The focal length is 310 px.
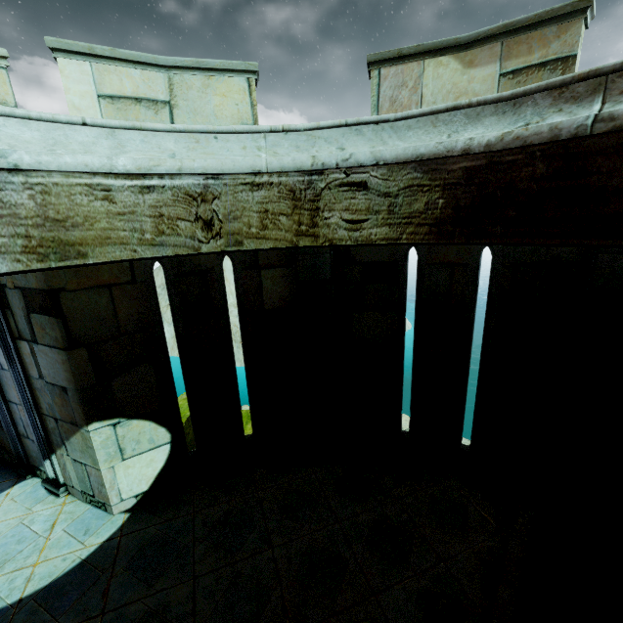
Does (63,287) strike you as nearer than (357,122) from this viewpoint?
No

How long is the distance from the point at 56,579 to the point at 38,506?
1523 mm

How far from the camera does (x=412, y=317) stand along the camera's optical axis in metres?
56.7

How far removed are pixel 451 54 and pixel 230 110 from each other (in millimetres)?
2704

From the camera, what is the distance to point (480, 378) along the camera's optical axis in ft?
14.6

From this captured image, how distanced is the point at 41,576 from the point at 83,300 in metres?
3.40

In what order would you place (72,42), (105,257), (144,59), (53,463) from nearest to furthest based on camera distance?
(105,257) → (72,42) → (144,59) → (53,463)

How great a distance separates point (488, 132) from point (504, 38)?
3115 mm

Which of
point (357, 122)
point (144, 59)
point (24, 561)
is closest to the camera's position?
point (357, 122)

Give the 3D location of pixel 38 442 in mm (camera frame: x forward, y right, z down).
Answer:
(4851, -4219, 2028)

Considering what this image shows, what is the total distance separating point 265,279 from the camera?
4.69 m

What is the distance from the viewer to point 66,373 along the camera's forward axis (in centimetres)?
396

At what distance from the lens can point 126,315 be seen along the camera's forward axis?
13.5ft

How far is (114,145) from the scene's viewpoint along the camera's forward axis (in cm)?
154

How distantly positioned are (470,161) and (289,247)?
102 centimetres

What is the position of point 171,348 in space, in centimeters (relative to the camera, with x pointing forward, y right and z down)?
(3903, -1740, 463)

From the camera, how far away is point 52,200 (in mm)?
1389

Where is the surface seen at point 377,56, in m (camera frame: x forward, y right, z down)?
(3.78, 0.79, -3.08)

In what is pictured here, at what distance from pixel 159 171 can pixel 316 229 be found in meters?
0.85

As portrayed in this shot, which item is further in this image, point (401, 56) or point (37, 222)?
point (401, 56)

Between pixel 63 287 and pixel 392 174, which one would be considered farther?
pixel 63 287

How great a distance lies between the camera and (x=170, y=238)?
1.69 meters

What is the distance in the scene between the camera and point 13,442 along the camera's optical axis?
5.33 m
